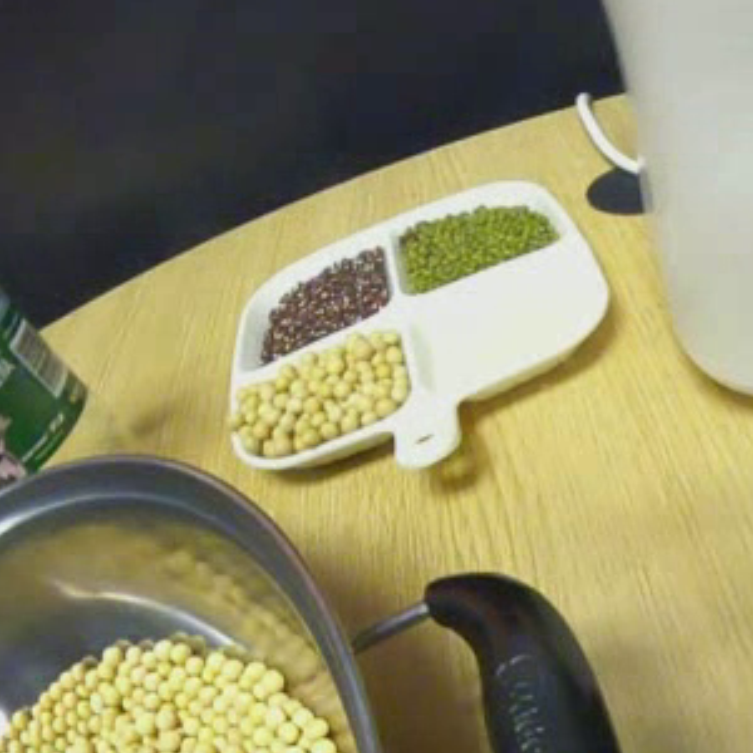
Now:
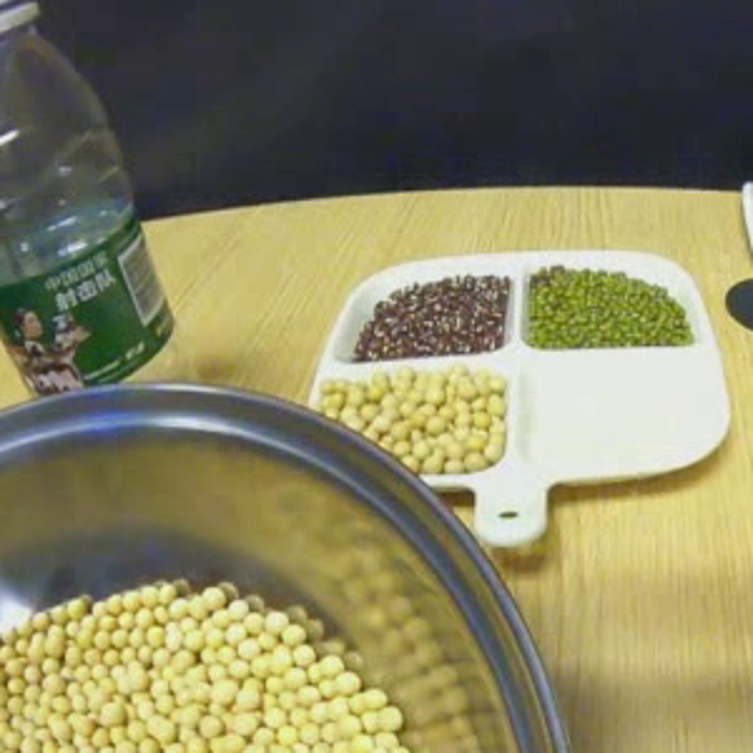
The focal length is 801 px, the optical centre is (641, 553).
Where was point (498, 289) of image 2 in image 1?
[373, 260]
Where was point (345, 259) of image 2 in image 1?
[234, 287]
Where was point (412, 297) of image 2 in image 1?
[300, 295]
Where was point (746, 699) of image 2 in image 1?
[697, 528]
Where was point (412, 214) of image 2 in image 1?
[283, 227]
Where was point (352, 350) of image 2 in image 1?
[257, 357]
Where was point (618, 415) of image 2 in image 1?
[505, 323]
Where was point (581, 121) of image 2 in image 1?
[402, 95]
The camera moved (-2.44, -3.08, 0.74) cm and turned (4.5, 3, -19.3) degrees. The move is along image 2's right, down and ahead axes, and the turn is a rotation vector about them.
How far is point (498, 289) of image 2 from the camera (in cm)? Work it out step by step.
Same point in image 1: (373, 260)
Lens distortion: too large to triangulate
Depth by eye ≈ 31.9 cm
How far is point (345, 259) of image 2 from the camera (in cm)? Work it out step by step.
Same point in image 1: (234, 287)
Lens distortion: too large to triangulate
Depth by eye ≈ 36.1 cm
